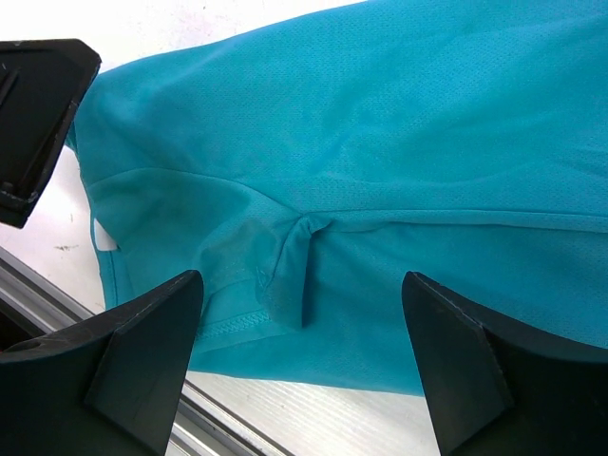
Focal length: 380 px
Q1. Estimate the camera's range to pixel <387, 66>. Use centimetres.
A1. 18.2 centimetres

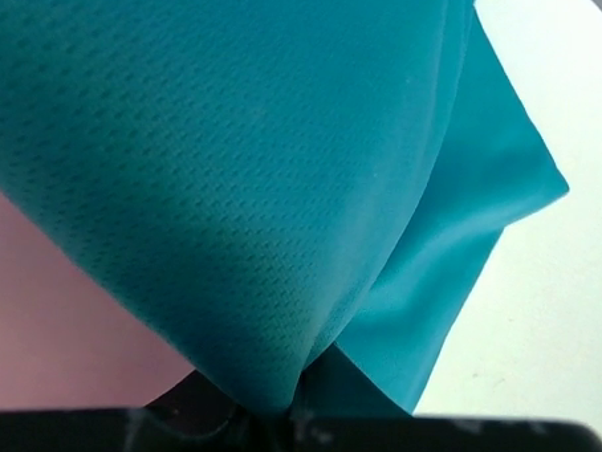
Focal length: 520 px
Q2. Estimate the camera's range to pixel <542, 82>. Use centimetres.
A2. 28.0 centimetres

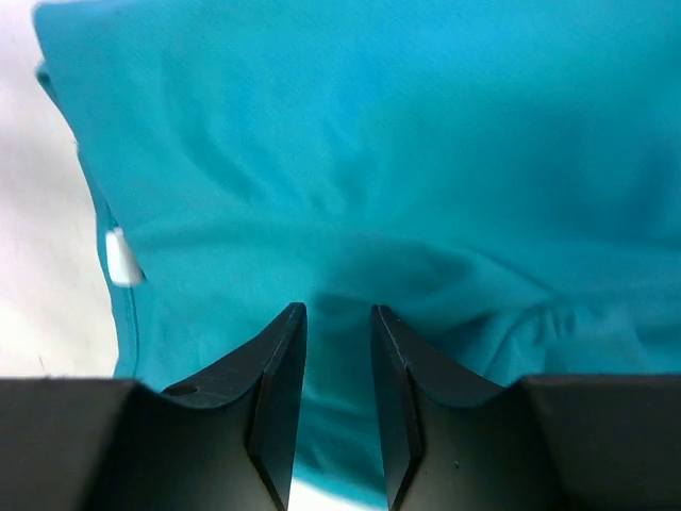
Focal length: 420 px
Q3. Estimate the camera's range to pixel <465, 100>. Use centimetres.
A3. 12.4 centimetres

